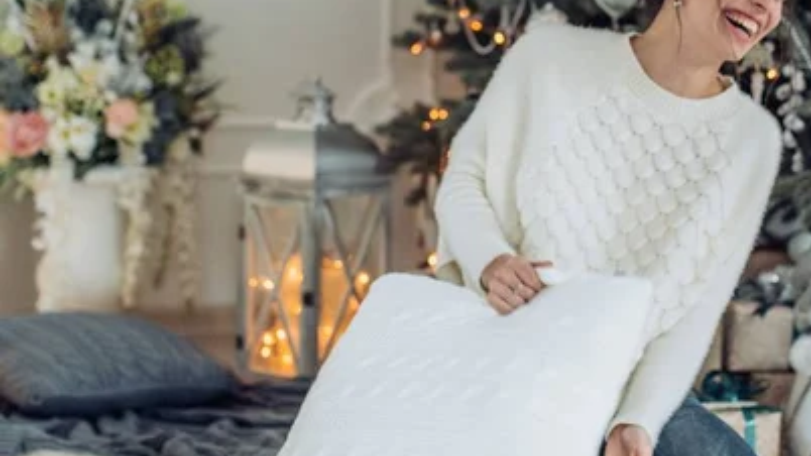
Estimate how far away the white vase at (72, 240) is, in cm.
404.7
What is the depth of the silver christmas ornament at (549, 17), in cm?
369.1
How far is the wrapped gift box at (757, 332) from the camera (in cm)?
337.5
